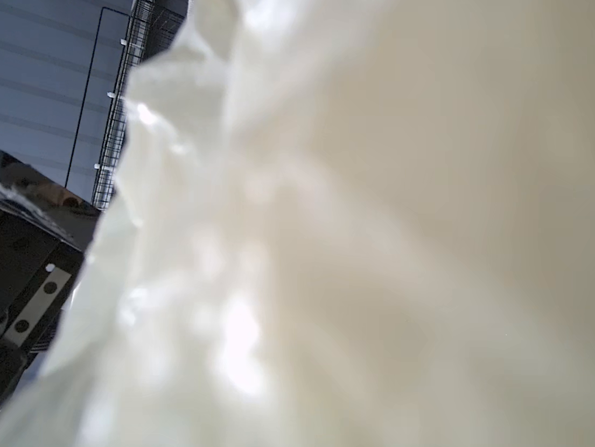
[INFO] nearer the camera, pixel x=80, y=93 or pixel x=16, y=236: Pixel x=16, y=236
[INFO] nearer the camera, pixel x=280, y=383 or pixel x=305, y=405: Pixel x=305, y=405
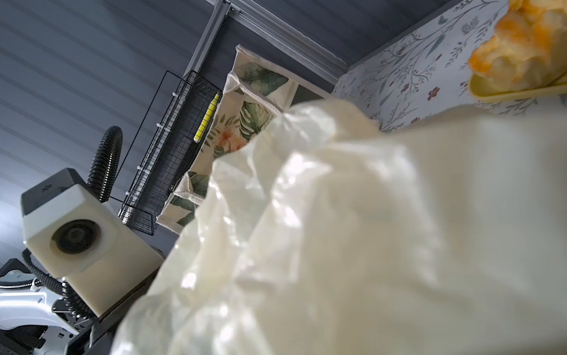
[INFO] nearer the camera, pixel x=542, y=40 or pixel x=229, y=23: Pixel x=542, y=40
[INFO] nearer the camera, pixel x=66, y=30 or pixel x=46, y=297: Pixel x=46, y=297
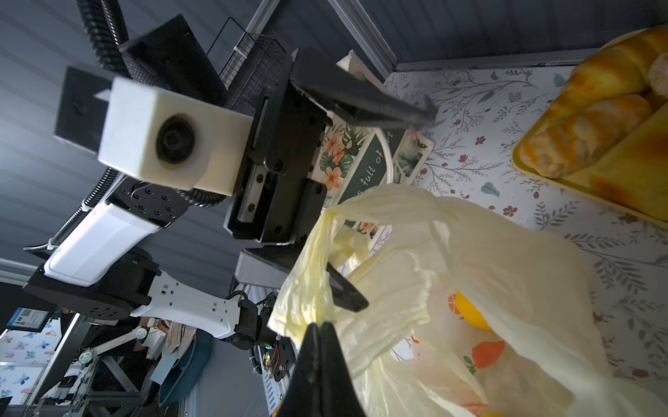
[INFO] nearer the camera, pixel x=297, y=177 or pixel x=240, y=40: Pixel x=297, y=177
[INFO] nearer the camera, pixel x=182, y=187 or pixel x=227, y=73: Pixel x=182, y=187
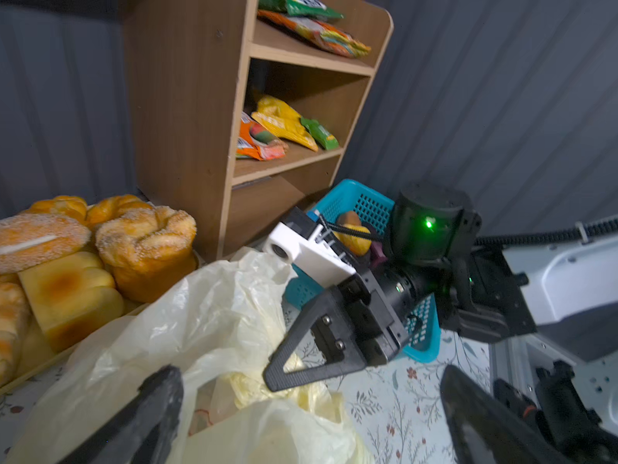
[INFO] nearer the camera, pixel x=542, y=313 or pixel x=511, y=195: Pixel x=542, y=313
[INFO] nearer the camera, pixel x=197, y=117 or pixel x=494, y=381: Pixel x=197, y=117
